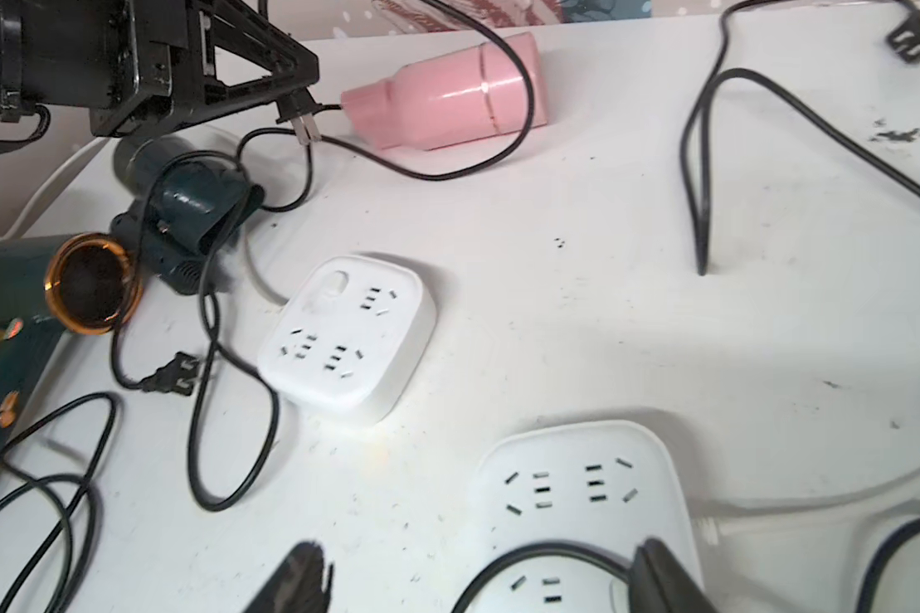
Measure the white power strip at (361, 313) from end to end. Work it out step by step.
True size ≈ 9.8 cm
Endpoints: (311, 408), (389, 262)
Size in pixels = sqrt((389 - 311)^2 + (408 - 262)^2) = 166 px
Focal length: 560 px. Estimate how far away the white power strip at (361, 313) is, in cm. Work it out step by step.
Distance = focal length * true size / size in pixels = 560 * 9.8 / 166 = 33.1 cm
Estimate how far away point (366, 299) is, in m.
0.361
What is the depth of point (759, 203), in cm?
35.6
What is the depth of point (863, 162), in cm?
35.3
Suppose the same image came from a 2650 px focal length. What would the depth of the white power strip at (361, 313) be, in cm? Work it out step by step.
Distance = focal length * true size / size in pixels = 2650 * 9.8 / 166 = 156.4 cm
